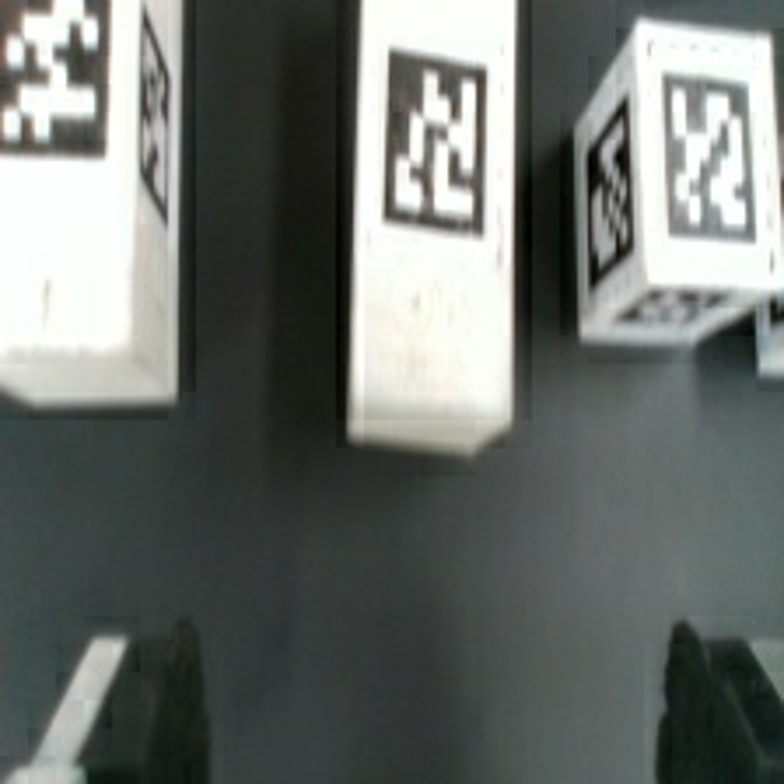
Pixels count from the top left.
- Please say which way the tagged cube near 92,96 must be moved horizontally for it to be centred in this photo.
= right
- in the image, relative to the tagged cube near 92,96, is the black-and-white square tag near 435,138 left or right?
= right
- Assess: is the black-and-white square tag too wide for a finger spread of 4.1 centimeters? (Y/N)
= N
